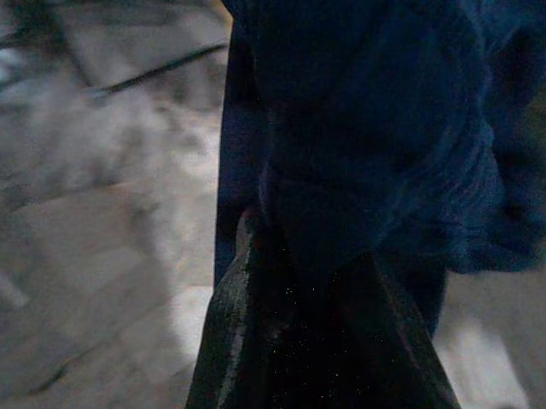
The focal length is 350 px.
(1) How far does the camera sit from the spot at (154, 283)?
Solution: 80.2 cm
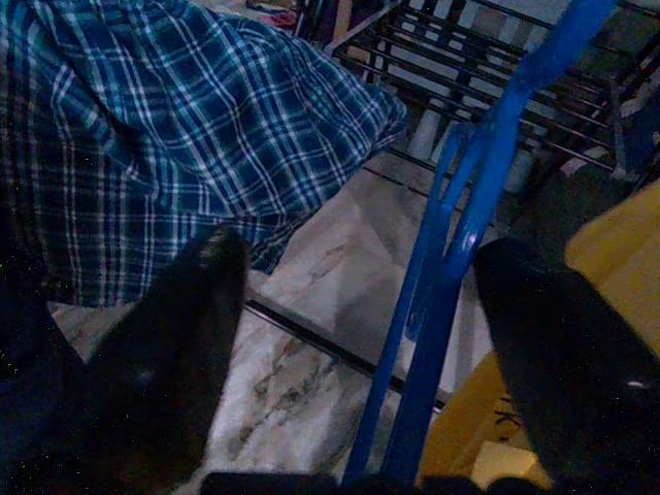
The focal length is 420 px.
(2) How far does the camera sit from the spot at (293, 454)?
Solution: 68.8 cm
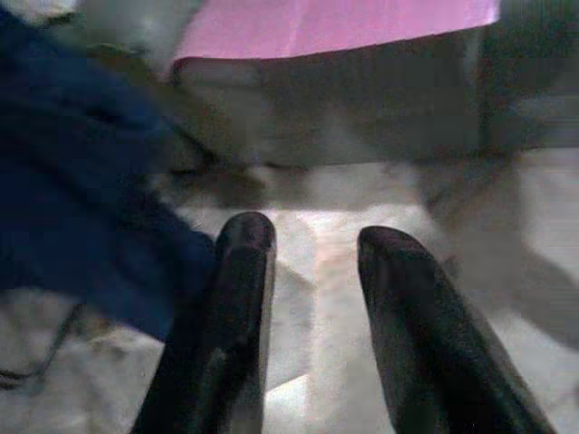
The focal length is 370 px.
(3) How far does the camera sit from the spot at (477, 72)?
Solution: 53.1 cm
